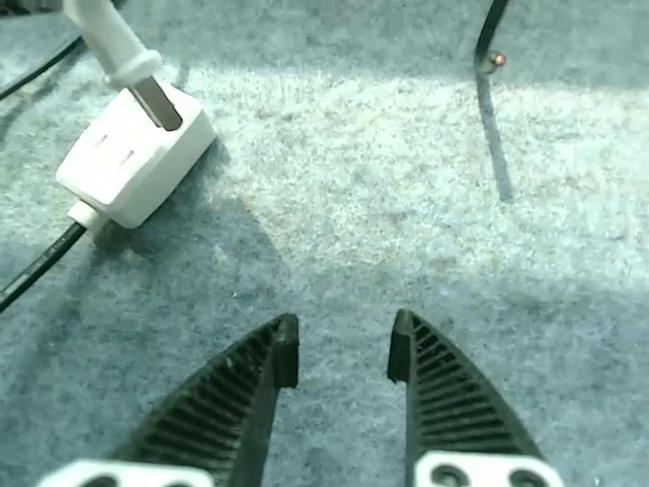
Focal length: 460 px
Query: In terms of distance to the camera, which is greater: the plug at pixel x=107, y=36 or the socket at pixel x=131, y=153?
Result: The socket is the farther one.
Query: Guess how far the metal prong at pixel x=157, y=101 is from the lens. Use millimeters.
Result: Roughly 124 mm from the viewpoint.
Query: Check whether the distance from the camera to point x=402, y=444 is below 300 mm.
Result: yes
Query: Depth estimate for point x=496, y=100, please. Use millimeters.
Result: 180 mm.
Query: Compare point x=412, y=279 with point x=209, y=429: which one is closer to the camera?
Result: The closer one is point x=209, y=429.
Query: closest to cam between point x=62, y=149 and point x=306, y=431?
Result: Pretty sure it's point x=306, y=431.
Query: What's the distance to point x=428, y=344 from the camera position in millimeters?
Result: It's about 113 mm away.
